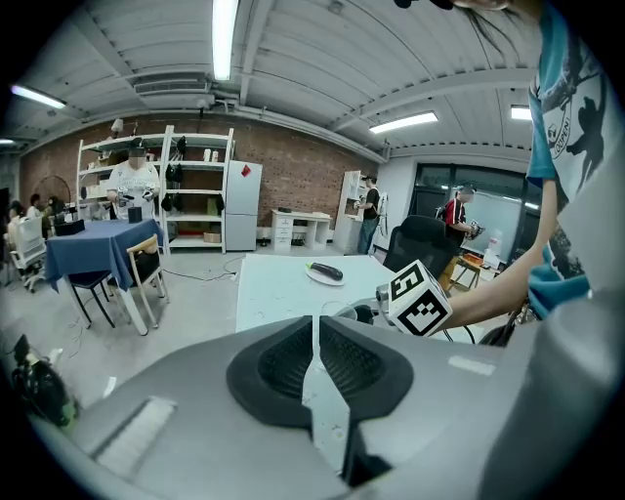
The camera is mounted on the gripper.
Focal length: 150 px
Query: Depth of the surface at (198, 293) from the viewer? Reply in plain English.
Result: Looks like 4.3 ft.
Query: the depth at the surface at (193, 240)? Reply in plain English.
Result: Approximately 6.9 ft.
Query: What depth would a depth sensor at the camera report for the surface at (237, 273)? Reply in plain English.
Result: It's about 6.0 ft away.
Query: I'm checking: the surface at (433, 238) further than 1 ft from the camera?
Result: yes
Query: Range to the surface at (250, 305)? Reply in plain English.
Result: Roughly 1.2 ft from the viewpoint.
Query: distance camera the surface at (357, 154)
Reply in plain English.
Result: Around 11.5 ft.
